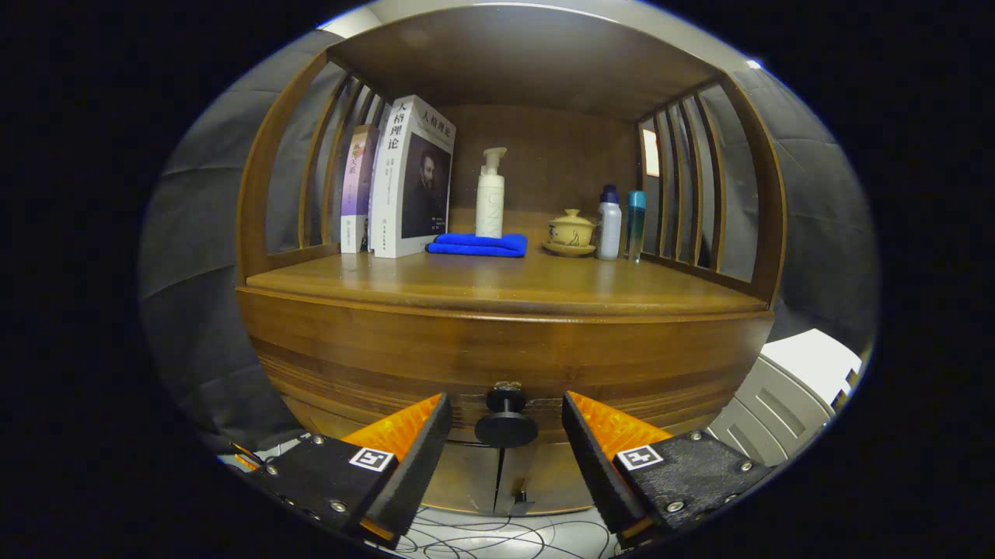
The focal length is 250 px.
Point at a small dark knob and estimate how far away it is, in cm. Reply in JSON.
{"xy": [506, 429], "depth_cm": 12.4}
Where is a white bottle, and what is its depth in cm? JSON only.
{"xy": [492, 181], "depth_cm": 35.5}
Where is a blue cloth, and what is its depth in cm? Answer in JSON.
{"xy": [454, 243], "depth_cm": 34.4}
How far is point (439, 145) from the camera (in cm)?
33.4
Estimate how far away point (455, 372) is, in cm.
15.6
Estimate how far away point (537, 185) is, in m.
0.457
